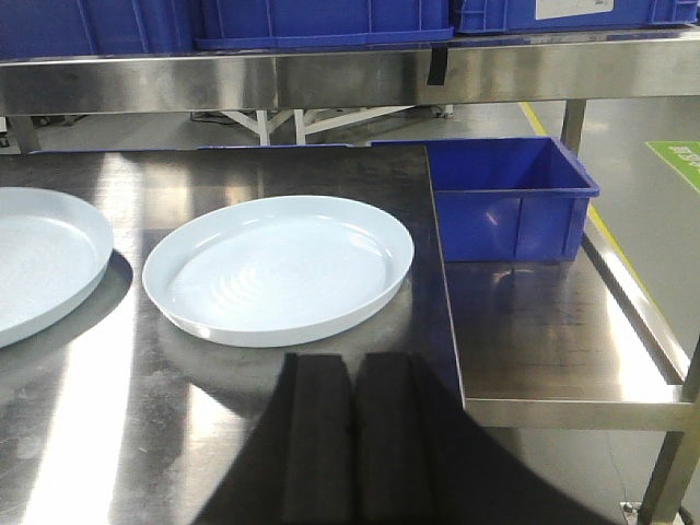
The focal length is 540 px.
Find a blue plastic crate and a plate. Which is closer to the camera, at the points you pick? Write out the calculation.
Blue plastic crate: pixel (236, 24), depth ≈ 73.5 cm
Plate: pixel (278, 270), depth ≈ 38.7 cm
Compare the depths: 38.7 < 73.5
Closer to the camera: plate
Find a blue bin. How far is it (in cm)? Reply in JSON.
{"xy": [499, 179], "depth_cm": 109.0}
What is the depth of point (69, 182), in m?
0.57
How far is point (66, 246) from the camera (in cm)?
43.6
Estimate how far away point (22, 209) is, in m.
0.46
